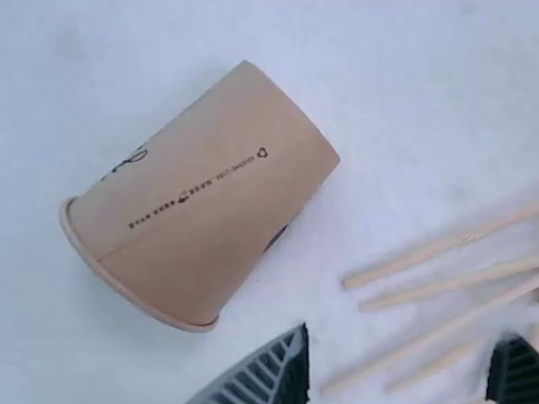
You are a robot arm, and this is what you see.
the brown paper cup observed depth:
16 centimetres.
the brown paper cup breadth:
6 centimetres.
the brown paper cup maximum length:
8 centimetres.
